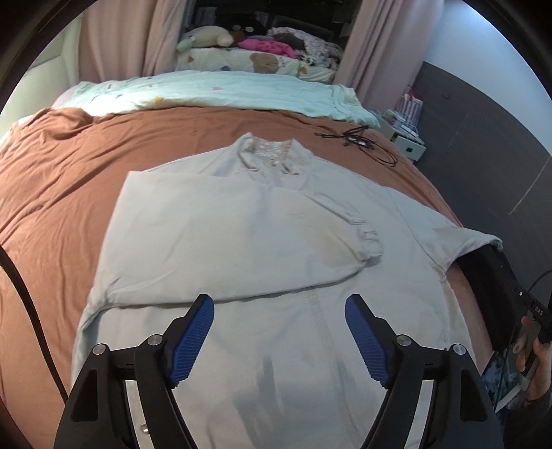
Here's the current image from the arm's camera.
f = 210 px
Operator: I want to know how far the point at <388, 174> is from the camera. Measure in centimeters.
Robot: About 60.2 cm
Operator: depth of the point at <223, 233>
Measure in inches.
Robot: About 12.4 in
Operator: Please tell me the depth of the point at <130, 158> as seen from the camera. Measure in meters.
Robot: About 0.386 m
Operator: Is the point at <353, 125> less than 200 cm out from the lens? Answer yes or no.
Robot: Yes
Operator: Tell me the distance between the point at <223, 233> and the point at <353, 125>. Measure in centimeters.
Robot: About 81.6 cm
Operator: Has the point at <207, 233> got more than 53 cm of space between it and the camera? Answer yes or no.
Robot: No
